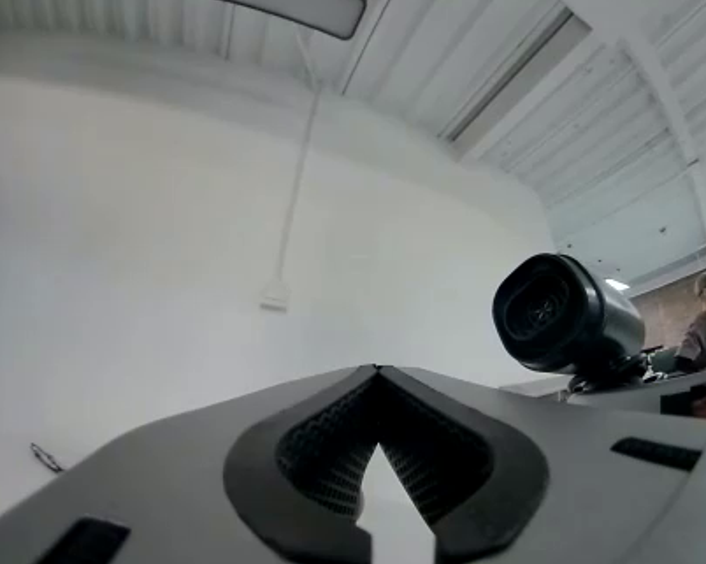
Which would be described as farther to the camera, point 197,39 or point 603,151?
point 603,151

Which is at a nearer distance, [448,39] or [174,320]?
[174,320]

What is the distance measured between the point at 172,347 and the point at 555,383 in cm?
168.0

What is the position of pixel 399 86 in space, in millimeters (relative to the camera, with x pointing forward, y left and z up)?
(1252, -255, 1119)

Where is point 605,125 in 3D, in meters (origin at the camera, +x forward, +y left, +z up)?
(1.164, -1.763, 1.025)

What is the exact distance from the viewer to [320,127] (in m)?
1.195

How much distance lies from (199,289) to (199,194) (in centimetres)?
36.1

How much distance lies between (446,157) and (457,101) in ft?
1.203

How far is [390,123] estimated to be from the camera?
1.415 meters

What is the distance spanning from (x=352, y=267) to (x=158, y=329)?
2.267 ft

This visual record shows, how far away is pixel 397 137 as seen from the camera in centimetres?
139.6

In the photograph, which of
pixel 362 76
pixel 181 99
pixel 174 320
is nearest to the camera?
pixel 174 320

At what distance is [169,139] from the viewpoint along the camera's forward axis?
88.6 cm

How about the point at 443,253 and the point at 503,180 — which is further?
the point at 503,180

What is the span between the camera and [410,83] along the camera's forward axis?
1217 millimetres

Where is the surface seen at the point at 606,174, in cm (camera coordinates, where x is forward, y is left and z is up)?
(157.1, -219.1, 84.0)

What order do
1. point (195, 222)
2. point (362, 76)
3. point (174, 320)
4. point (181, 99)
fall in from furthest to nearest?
point (362, 76), point (181, 99), point (195, 222), point (174, 320)

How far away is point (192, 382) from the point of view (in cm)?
72.8

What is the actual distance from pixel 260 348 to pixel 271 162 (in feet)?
2.441

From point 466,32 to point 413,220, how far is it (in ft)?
3.340

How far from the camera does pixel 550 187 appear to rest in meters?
1.864

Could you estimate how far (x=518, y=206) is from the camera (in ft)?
5.521

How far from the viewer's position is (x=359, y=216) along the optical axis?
3.662 ft
